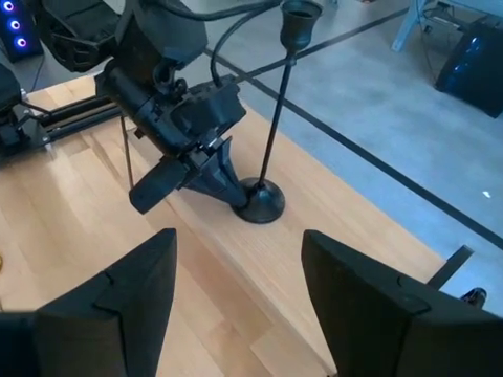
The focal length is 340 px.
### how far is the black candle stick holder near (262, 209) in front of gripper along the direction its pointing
About 27 centimeters.

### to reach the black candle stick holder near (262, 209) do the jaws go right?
Yep.

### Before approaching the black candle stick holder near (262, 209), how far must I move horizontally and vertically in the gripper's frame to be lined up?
5 centimeters to the right and 11 centimeters down.

